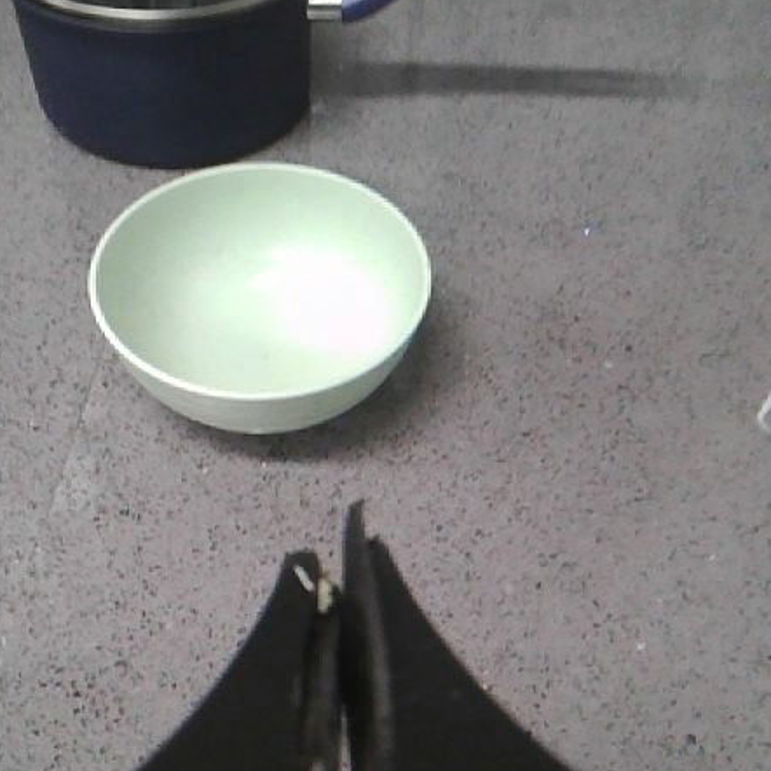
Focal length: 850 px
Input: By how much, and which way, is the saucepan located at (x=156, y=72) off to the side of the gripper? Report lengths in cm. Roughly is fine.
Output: 8 to the left
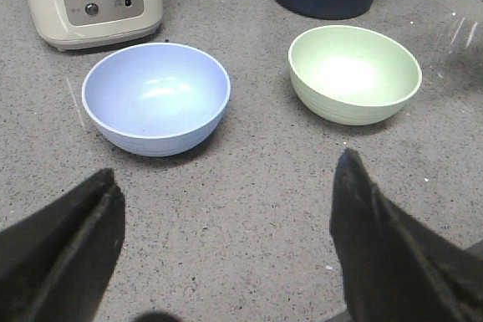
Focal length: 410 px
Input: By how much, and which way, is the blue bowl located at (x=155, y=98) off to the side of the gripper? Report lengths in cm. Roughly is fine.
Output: 8 to the left
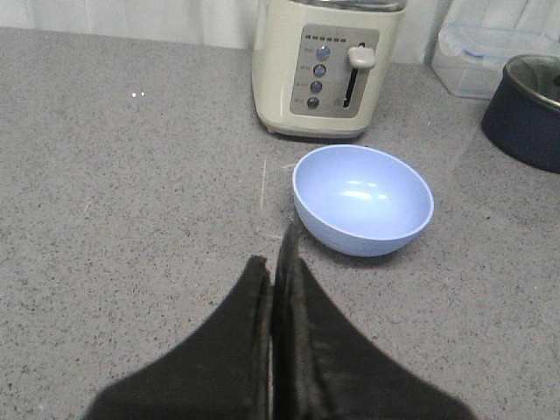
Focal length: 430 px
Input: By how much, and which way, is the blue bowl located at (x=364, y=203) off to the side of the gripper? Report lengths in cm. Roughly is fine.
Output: 9 to the right
